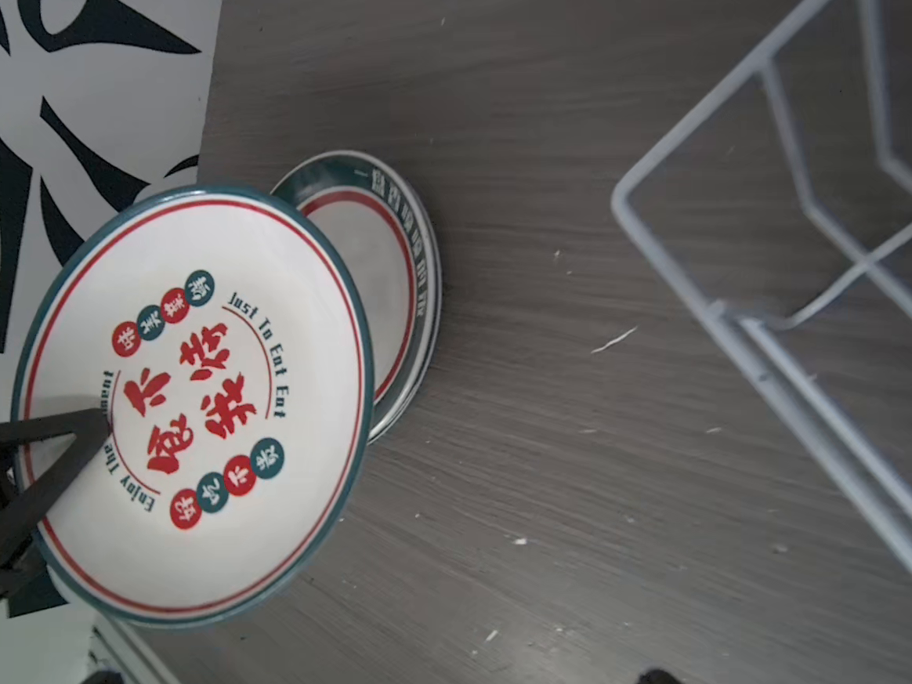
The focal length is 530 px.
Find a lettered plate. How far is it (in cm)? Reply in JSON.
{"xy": [198, 329], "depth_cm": 27.3}
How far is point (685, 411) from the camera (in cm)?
25.6
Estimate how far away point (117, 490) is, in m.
0.268
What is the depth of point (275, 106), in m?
0.470
